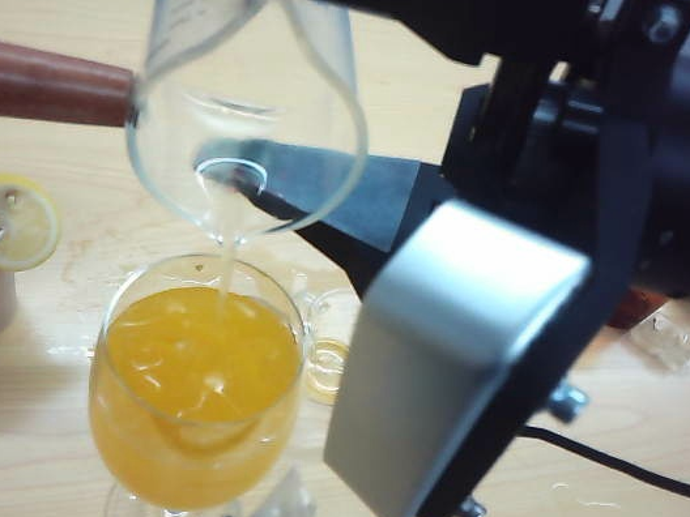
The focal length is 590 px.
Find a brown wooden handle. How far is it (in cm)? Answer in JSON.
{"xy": [30, 78], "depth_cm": 14.2}
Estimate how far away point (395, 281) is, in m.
0.081
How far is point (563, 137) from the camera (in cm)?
12.3
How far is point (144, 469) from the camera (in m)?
0.196
